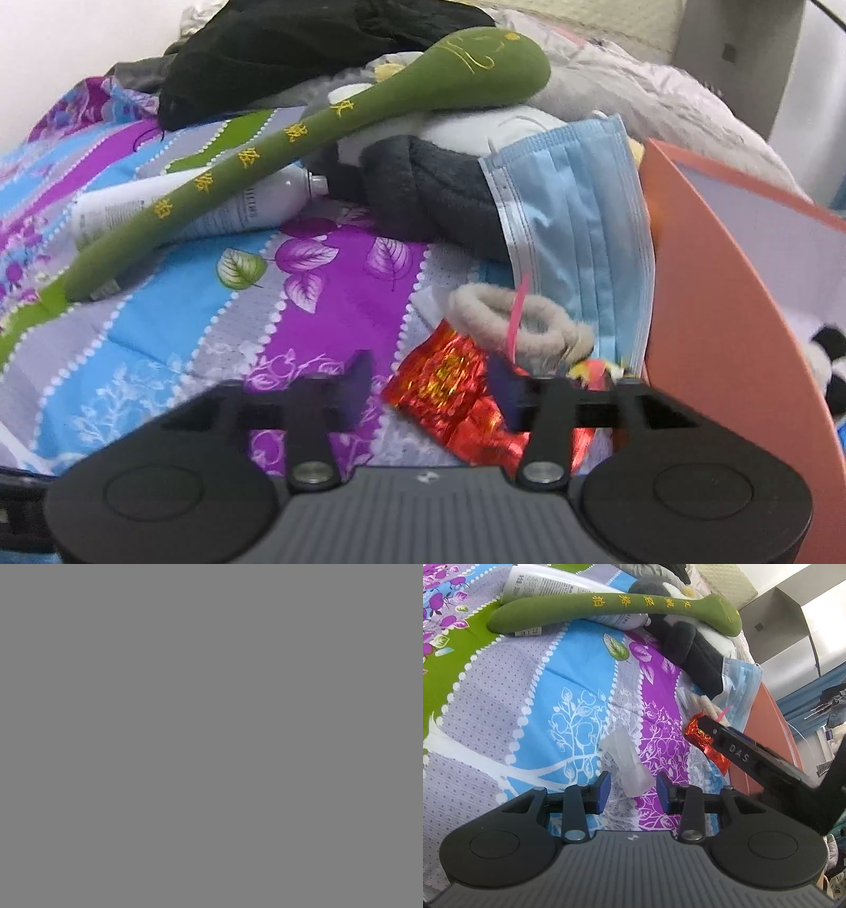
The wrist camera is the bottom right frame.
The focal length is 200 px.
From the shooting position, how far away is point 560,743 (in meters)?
0.149

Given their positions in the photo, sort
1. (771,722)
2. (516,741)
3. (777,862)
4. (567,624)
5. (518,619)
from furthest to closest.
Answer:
(771,722) → (567,624) → (518,619) → (516,741) → (777,862)

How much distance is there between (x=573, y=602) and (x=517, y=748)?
0.533 ft

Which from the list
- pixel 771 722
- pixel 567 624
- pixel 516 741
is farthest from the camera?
pixel 771 722

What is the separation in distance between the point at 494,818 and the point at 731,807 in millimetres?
99

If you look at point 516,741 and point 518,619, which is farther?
point 518,619

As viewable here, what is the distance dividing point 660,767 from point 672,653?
0.690 feet

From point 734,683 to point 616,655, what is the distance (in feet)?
0.684

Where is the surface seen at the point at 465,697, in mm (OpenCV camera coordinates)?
(-118, -23, 99)

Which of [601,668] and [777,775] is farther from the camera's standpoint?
[601,668]

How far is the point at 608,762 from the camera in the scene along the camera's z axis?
177 mm

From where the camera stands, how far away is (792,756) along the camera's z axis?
237 mm

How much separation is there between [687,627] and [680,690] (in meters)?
0.112

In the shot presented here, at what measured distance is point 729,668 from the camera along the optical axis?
30.3 centimetres

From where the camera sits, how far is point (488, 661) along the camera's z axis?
12.0cm

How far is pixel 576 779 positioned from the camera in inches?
5.64

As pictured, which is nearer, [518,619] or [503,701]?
[503,701]

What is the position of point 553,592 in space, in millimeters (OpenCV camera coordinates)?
(-91, -156, 172)

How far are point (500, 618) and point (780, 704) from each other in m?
2.764

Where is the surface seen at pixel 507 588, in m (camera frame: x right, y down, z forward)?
(-0.139, -0.155, 0.140)

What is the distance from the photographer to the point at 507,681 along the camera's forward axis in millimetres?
128

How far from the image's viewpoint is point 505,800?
101 mm

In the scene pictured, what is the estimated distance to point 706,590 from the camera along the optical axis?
0.874 meters
